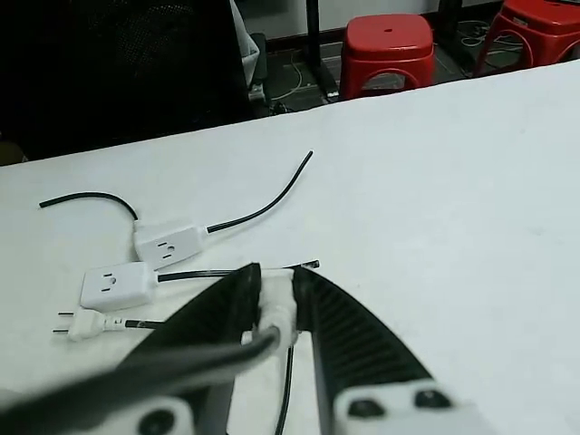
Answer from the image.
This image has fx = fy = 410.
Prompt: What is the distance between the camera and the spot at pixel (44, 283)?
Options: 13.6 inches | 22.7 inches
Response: 13.6 inches

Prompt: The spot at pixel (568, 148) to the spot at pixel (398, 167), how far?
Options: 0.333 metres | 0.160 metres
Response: 0.160 metres

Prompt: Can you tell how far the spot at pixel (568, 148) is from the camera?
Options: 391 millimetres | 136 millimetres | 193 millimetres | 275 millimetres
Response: 391 millimetres

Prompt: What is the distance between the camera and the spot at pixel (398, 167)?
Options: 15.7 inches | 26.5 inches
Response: 15.7 inches

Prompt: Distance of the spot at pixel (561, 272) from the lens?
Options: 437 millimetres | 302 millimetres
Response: 302 millimetres

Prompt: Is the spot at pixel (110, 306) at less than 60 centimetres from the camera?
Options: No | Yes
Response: Yes

